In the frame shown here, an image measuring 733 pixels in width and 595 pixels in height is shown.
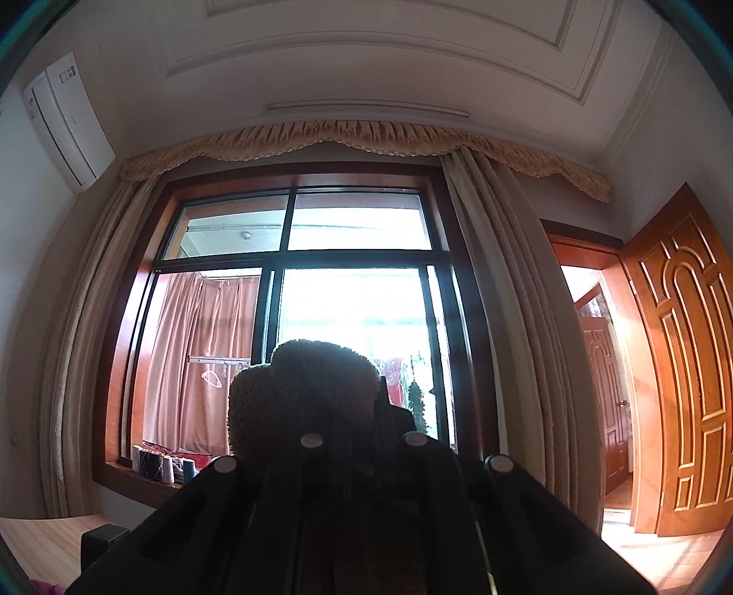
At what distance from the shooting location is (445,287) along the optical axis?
3.667 feet

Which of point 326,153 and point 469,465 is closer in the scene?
point 469,465

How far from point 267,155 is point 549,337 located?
4.576 feet

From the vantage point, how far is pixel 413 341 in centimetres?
110.0

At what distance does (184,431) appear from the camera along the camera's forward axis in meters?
2.083

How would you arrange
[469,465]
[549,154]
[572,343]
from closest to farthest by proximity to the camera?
1. [469,465]
2. [572,343]
3. [549,154]

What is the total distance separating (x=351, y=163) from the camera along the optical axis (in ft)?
4.322

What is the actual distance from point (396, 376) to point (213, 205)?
1340 millimetres

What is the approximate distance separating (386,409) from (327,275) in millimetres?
1134

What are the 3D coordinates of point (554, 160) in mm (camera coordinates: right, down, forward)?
(1185, -930, 1264)

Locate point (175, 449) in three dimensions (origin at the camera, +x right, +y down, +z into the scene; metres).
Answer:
(-1.667, 1.234, 1.901)

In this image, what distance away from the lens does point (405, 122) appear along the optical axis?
4.087 feet

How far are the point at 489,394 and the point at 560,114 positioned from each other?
1756 millimetres

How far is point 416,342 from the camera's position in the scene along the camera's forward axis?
1.098m

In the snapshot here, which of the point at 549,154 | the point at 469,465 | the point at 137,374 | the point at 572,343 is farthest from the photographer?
the point at 549,154

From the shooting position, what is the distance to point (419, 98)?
47.27 inches

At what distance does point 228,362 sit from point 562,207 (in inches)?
109.90

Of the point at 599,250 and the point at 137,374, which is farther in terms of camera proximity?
the point at 599,250

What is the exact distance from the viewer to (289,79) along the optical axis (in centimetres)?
108.3

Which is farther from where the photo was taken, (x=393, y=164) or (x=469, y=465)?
(x=393, y=164)

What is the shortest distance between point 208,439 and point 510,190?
2879 millimetres

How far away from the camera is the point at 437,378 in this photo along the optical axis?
1027mm

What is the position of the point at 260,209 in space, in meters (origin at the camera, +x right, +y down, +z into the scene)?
(-0.548, -0.549, 1.394)
